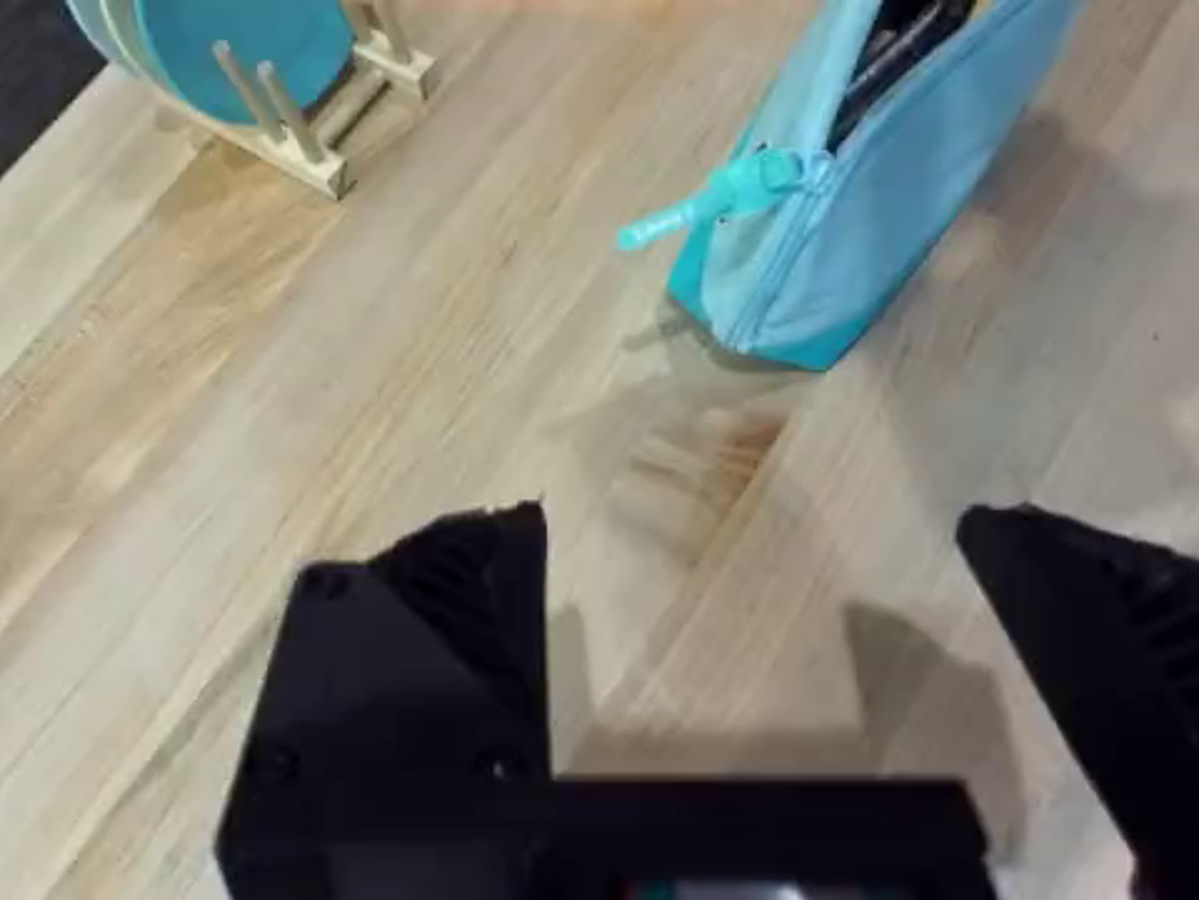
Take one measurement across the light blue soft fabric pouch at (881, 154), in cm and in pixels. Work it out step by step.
Actual size ≈ 9.1 cm
Endpoints: (783, 68), (953, 218)
Size in pixels = √((953 − 783)² + (218 − 68)²) = 227 px
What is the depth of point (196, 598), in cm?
37.8
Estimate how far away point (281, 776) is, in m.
0.109
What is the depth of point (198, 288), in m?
0.431
